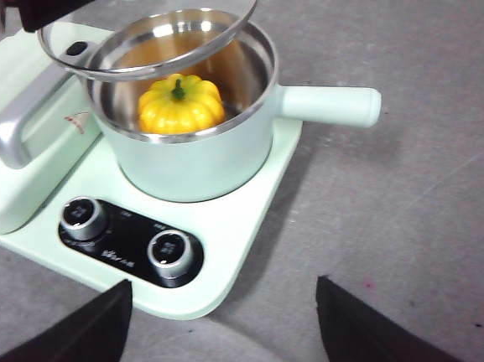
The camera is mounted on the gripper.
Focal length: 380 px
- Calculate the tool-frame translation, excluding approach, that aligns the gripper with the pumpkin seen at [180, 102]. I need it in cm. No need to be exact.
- Go 4 centimeters left and 3 centimeters up.
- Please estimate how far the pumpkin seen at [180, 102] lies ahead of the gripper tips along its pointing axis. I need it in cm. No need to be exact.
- Estimated 24 centimeters.
